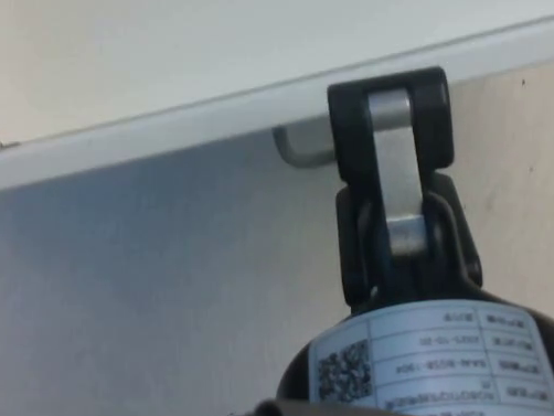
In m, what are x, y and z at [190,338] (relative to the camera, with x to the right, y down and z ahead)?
(-0.063, 0.095, 0.492)

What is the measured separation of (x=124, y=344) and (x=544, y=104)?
0.347m

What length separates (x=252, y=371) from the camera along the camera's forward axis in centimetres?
48.9

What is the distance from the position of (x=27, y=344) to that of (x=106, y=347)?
0.059m

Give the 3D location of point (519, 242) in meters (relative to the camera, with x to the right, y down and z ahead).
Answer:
(0.172, 0.024, 0.474)

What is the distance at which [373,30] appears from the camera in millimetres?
312

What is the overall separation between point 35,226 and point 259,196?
0.546 feet

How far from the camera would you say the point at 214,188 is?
19.27 inches

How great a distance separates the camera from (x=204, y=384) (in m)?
0.492

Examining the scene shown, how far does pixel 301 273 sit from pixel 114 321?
0.143 m

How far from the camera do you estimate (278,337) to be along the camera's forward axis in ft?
1.600

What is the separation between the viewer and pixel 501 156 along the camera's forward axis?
0.474m

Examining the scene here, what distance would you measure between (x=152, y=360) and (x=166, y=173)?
0.450ft

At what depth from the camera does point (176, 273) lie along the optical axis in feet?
1.616

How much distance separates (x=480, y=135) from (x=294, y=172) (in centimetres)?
13.5

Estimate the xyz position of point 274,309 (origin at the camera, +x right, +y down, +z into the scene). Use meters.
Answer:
(-0.002, 0.074, 0.488)

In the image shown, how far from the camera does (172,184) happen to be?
0.492 metres

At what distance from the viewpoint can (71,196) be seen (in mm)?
498
